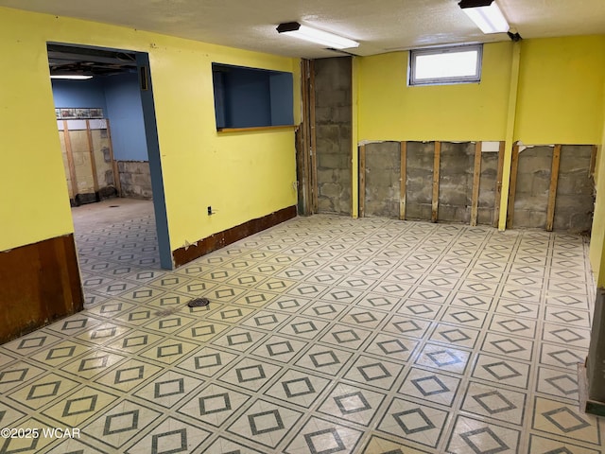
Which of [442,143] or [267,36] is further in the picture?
[442,143]

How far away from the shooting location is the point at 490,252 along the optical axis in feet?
17.1

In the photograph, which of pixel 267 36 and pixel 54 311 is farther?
pixel 267 36

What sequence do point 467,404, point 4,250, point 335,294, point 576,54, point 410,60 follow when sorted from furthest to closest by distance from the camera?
point 410,60
point 576,54
point 335,294
point 4,250
point 467,404

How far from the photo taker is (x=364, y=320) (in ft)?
11.9

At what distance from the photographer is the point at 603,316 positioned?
2355 millimetres

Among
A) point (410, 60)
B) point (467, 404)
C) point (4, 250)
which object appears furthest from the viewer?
point (410, 60)

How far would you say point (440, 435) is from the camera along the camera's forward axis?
2.31 m

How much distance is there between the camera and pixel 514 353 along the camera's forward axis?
3066 mm

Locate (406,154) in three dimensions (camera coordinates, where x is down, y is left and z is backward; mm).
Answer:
(-1099, -1588, -6625)

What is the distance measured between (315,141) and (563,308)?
15.0 feet

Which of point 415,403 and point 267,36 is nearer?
point 415,403

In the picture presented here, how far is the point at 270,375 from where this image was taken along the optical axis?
114 inches

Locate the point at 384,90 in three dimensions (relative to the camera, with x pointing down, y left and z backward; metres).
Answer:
(-2.07, -1.24, -6.59)

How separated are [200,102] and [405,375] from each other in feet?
12.7

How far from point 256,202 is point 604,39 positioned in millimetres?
4820

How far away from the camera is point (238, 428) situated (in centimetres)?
240

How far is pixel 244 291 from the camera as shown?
4.27 metres

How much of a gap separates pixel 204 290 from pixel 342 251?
1887mm

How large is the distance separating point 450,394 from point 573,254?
11.0 feet

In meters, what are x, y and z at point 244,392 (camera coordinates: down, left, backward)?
(1.03, 0.36, -2.72)

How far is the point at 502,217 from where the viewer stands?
20.1ft

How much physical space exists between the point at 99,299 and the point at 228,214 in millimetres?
2066
